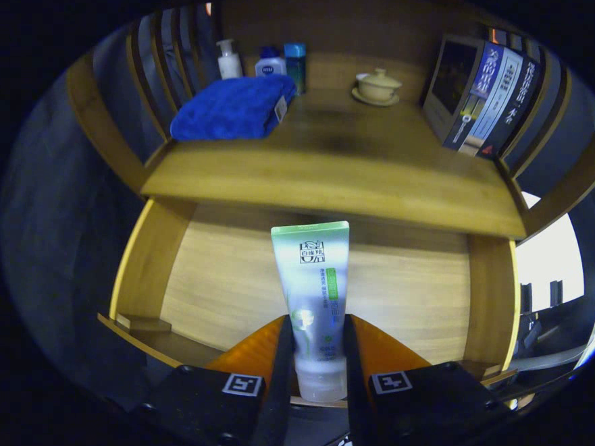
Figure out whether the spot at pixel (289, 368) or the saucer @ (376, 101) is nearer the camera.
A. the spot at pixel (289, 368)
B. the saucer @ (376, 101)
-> A.
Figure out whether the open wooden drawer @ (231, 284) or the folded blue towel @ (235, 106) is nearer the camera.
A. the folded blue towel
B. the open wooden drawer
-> A.
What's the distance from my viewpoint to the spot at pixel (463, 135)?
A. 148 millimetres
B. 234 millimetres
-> B.
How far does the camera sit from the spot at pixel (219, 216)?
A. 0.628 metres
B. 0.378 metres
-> B.
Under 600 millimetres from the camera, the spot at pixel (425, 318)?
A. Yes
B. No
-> A.
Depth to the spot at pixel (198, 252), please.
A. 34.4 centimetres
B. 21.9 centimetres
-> A.
